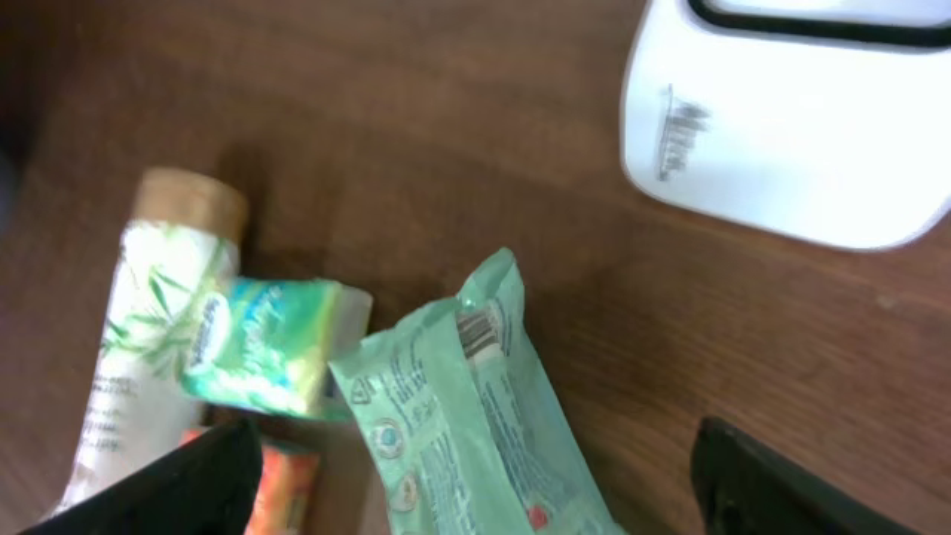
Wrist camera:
Relative to my fingers, the white barcode scanner at <788, 94> is on my right.
The side-to-side move that centers the gripper on the green packet at <443, 384> is 0.008 metres to the left.
In the tool frame, the up-or-down offset from the tool line to the white barcode scanner at <788, 94> is 0.060 metres up.
In the pointing direction, the distance still to close between the jaws and the white barcode scanner at <788, 94> is 0.062 metres.
The forward offset of the green packet at <443, 384> from the gripper's fingertips along the gripper's pointing direction is 0.042 metres.
